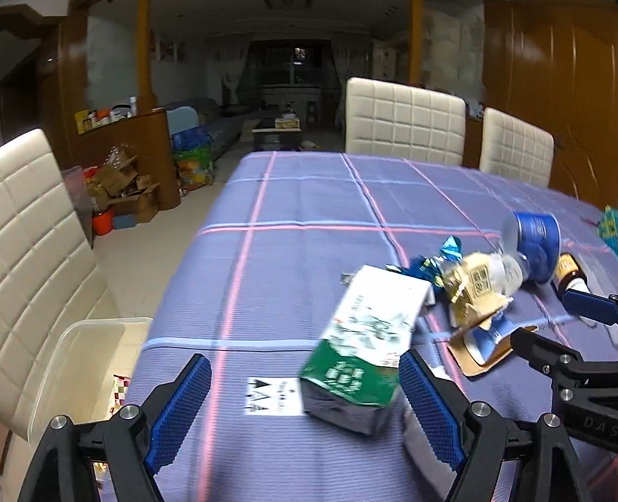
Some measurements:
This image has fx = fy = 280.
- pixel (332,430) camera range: 0.129 m.
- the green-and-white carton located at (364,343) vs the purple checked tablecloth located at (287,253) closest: The green-and-white carton.
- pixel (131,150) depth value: 1.797 m.
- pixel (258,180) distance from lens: 0.452 m.
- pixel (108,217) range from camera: 1.804 m.
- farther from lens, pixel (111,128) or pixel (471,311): Pixel (111,128).
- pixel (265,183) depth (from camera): 0.436 m.
